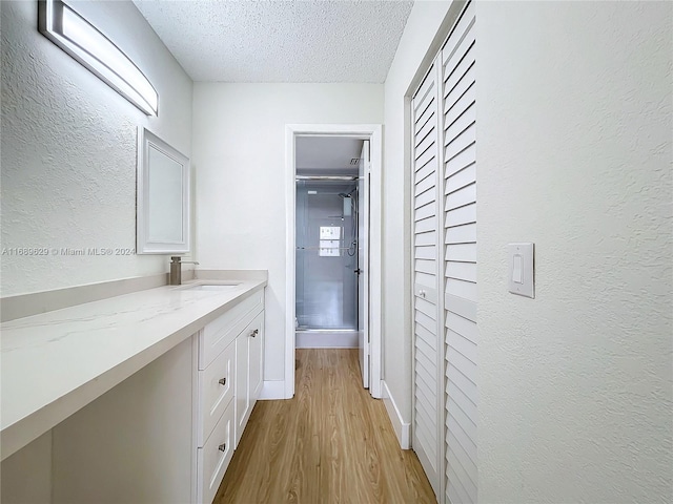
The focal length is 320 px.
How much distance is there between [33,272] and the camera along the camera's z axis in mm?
1075

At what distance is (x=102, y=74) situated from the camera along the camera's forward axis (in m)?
1.35

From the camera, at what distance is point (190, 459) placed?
1.08 meters

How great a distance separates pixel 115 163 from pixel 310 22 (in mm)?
1245

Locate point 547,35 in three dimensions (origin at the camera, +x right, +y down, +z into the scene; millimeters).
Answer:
(404, -416, 611)

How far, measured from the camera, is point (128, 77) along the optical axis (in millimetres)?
1509

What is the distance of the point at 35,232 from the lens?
1087mm

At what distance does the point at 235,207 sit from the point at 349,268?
1.81 meters

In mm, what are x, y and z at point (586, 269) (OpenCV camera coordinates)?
(405, 28, 518)

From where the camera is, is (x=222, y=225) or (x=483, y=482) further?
(x=222, y=225)

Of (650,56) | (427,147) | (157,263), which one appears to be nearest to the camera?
(650,56)

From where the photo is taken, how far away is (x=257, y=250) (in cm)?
235

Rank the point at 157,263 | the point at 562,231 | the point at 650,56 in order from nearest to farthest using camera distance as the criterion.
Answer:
1. the point at 650,56
2. the point at 562,231
3. the point at 157,263

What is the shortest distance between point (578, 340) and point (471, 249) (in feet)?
1.77

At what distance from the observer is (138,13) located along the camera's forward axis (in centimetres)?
166

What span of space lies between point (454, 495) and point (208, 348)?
107cm

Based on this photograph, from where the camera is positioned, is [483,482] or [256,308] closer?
[483,482]

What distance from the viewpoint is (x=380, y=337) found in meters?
2.33

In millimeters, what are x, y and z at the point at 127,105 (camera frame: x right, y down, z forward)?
(-1023, -719, 1563)

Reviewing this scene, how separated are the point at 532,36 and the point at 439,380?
3.85ft

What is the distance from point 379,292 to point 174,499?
1.60 m

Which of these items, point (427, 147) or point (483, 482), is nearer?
point (483, 482)

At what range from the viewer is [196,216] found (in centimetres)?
233
